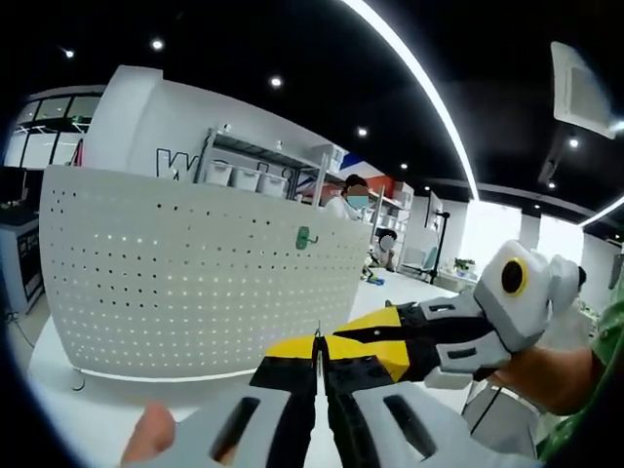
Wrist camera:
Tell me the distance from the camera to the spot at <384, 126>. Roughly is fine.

2.9m.

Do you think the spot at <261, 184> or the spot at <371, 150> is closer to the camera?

The spot at <261, 184>.

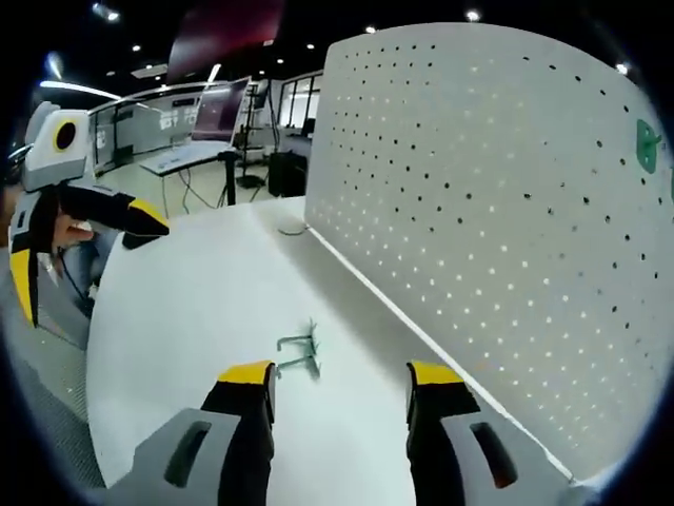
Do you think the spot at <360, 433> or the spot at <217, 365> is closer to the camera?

The spot at <360, 433>.

